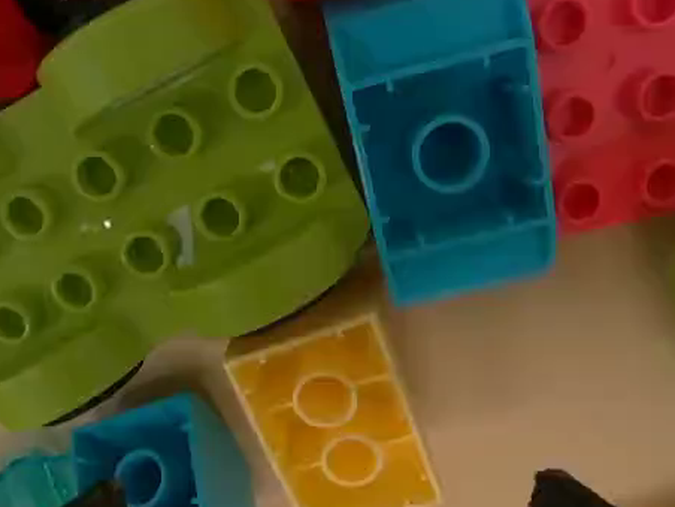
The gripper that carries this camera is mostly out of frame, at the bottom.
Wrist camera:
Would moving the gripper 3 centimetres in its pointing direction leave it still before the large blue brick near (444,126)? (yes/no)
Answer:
yes
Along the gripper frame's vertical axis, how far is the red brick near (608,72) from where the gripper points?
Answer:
6.2 centimetres up
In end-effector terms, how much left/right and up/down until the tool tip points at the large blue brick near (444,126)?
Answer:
2.1 centimetres right, 5.3 centimetres up
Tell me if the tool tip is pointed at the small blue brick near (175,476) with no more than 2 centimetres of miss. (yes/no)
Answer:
no
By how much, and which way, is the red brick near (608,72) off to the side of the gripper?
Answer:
5.1 centimetres right
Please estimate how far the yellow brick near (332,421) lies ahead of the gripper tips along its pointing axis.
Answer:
2.9 centimetres
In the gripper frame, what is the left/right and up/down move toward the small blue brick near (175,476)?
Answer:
3.6 centimetres left, 2.4 centimetres down
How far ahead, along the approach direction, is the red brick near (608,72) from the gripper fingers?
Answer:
4.4 centimetres
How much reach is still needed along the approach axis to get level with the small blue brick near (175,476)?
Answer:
3.2 centimetres
